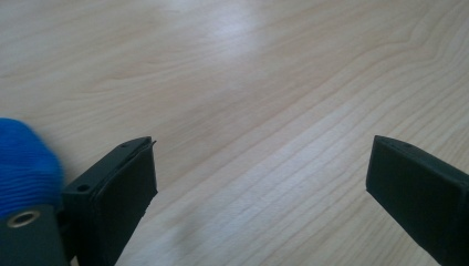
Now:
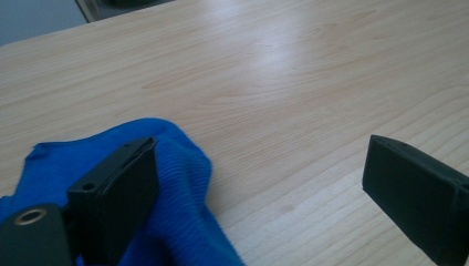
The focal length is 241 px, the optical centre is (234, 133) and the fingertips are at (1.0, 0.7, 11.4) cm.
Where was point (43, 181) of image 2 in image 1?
out of view
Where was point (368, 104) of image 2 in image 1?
[287, 74]
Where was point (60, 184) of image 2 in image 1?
out of view
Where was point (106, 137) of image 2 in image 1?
out of view
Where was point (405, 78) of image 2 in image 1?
[330, 38]
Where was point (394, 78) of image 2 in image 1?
[318, 39]
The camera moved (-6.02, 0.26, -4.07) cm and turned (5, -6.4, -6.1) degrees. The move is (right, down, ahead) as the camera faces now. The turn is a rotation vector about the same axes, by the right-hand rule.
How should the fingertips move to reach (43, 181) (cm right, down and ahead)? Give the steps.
Match in image 1: out of view, so can't triangulate
Estimated depth ≈ 18.2 cm
Right of the camera ≈ -14.6 cm
Down from the camera ≈ 3.7 cm
From the fingertips = (right, down, depth) - fingertips = (-14.6, 3.7, 18.2) - (1.0, 0.7, 11.4) = (-15.6, 3.0, 6.8) cm
Between the fingers? no
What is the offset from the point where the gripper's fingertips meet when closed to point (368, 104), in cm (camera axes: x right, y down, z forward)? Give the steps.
Match in image 1: (287, 74)
Lens distortion: small
With the camera's turn undone = (287, 74) rotated by (-5, 6.4, 6.1) degrees = (320, 102)
Disparity in x = 320 - 368 = -48 px
Pixels from centre = 320 - 234 = 86 px
Depth = (focal length · move right - pixels from centre · move ahead) / disparity = (241 · (-6.02) - 86 · (-4.07)) / (-48) = (-1450.82 - (-350.02)) / (-48) = -1100.8 / (-48) = 22.9 cm
Right of the camera = (x - centre x) · depth / focal length = (368 - 234) · 22.9 / 241 = 12.7 cm
Down from the camera = (y - centre y) · depth / focal length = (104 - 133) · 22.9 / 241 = -2.8 cm
From the fingertips = (right, down, depth) - fingertips = (12.7, -2.8, 22.9) - (1.0, 0.7, 11.4) = (11.7, -3.5, 11.5) cm
Between the fingers? no
